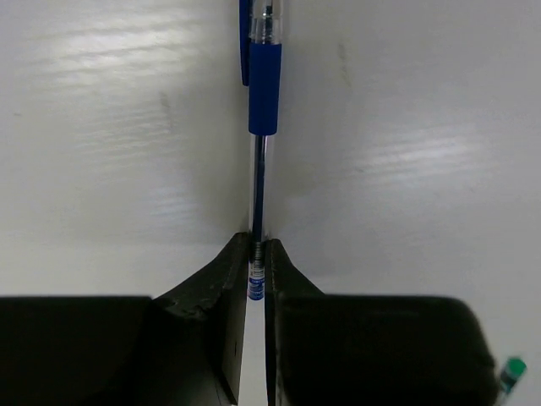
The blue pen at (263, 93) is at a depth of 11.0 centimetres.
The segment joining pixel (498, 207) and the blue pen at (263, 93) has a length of 12.7 centimetres.
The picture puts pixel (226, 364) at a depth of 6.7 centimetres.
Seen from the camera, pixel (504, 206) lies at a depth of 15.7 centimetres.
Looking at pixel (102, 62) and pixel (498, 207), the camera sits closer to pixel (102, 62).
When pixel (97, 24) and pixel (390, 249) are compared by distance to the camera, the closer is pixel (97, 24).
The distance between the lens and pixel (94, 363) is 3.0 centimetres.
